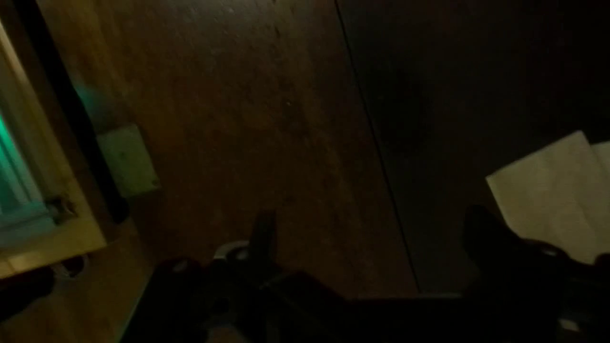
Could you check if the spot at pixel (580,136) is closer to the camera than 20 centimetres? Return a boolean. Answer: false
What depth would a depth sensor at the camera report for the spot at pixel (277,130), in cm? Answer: roughly 36.2 centimetres
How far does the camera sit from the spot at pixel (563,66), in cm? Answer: roughly 29.4 centimetres
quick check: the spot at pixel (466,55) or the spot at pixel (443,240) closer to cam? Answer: the spot at pixel (466,55)
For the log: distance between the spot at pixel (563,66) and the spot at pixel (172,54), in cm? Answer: roughly 36.3 centimetres
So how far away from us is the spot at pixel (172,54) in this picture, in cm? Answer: roughly 36.3 centimetres
